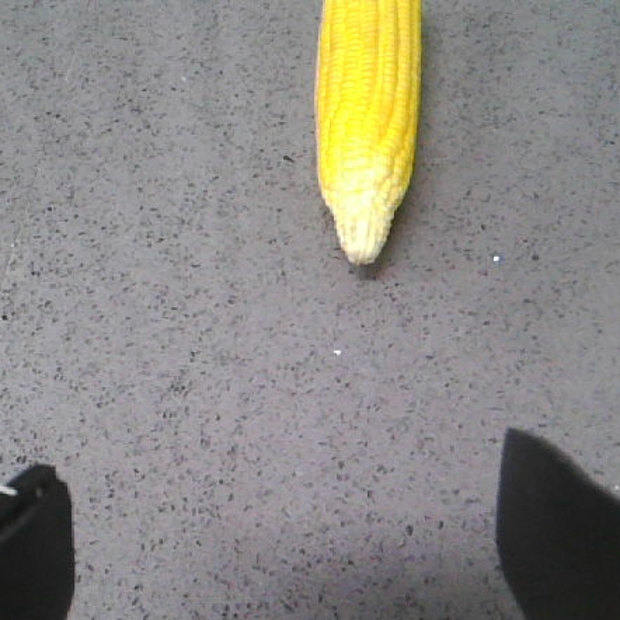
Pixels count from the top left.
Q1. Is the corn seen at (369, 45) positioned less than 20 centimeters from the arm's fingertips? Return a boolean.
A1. false

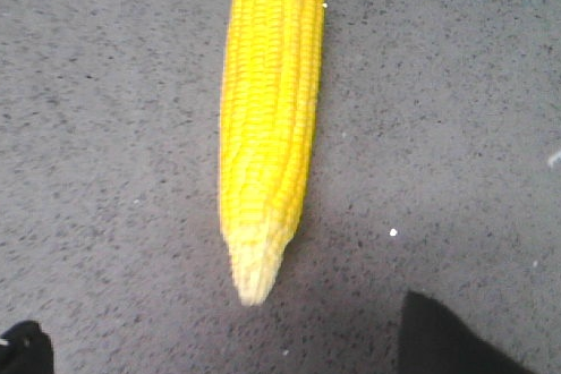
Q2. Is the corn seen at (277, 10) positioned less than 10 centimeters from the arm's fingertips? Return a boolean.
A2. false

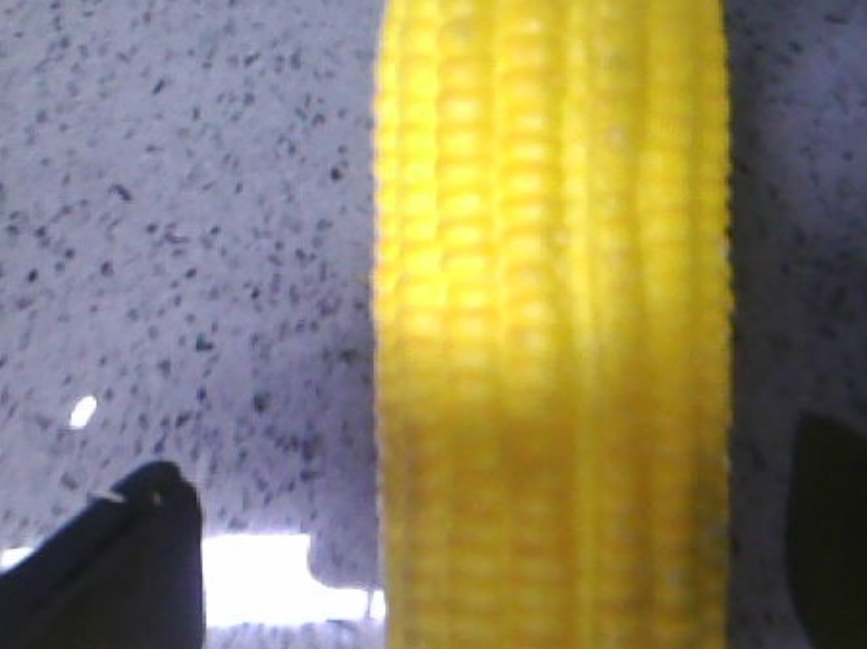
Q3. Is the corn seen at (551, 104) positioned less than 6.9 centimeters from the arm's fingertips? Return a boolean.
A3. true

